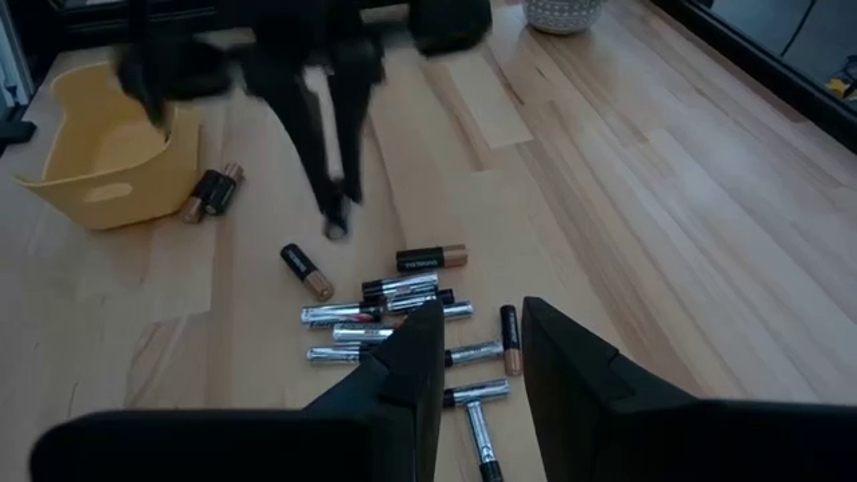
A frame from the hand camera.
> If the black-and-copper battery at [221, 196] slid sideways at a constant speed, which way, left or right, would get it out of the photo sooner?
Left
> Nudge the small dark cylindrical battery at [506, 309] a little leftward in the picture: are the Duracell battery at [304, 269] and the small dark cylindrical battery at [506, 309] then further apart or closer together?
Closer together
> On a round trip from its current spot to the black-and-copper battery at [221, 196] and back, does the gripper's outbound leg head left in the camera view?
Yes
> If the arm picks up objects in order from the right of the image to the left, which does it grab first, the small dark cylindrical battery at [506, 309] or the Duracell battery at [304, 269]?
The small dark cylindrical battery
